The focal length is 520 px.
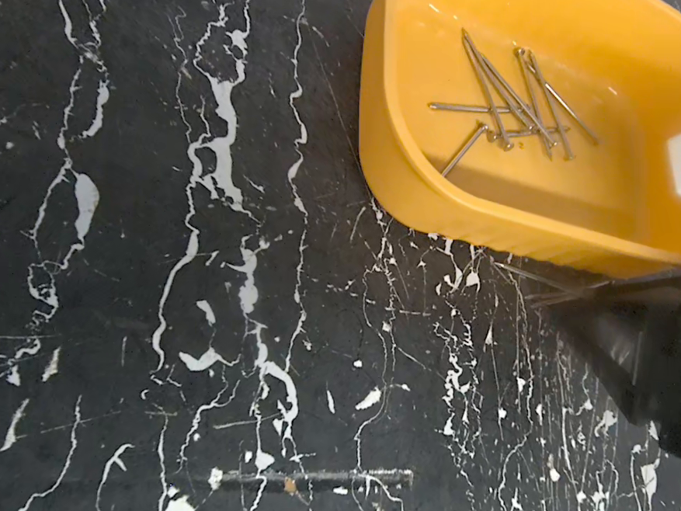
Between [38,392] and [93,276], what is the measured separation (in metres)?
0.047

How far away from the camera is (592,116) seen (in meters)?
0.355

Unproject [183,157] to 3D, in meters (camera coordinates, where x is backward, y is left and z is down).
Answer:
(-0.258, 0.069, -0.040)

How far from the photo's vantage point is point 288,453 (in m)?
0.234

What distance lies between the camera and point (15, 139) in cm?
23.8

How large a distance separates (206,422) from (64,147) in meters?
0.123

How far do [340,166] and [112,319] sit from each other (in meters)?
0.128

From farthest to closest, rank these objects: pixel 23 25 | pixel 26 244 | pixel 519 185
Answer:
pixel 519 185 → pixel 23 25 → pixel 26 244

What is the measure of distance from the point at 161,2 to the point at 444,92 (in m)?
0.153

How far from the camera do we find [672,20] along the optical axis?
309 mm

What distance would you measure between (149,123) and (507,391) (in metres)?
0.220

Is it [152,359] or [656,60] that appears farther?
[656,60]

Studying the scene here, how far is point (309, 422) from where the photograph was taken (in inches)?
9.48

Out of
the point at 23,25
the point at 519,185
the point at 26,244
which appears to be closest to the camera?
the point at 26,244

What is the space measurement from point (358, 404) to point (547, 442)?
0.391 feet

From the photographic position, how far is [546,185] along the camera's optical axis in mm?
324

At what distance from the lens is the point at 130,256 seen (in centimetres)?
23.8

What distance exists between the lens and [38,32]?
0.831 ft

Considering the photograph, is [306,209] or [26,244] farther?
[306,209]

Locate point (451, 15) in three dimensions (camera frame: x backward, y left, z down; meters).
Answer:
(-0.326, -0.070, -0.135)

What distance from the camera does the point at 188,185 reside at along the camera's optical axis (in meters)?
0.255

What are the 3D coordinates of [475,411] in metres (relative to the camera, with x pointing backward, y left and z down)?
(-0.270, -0.074, 0.080)

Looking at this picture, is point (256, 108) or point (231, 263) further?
point (256, 108)
